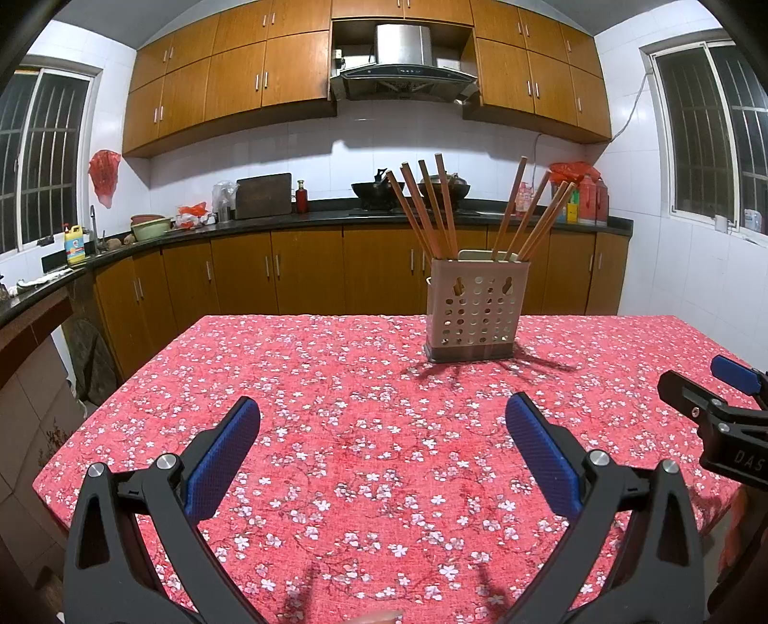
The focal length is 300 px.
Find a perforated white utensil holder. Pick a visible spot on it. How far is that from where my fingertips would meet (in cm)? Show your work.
Where the fingertips would meet: pixel (382, 389), depth ≈ 13.1 cm
Perforated white utensil holder: pixel (475, 293), depth ≈ 36.2 cm
Forward = object depth - fingertip depth = 36.2 - 13.1 = 23.1 cm
Right of the fingertips ≈ 11.7 cm
Down from the fingertips ≈ -5.8 cm
Total distance = √(forward² + right² + down²) = √(23.1² + 11.7² + (-5.8)²) = 26.5 cm
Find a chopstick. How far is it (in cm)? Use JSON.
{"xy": [430, 237], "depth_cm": 32.8}
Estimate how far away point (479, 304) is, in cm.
36.8
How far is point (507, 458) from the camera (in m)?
0.230
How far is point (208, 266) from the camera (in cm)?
144.1
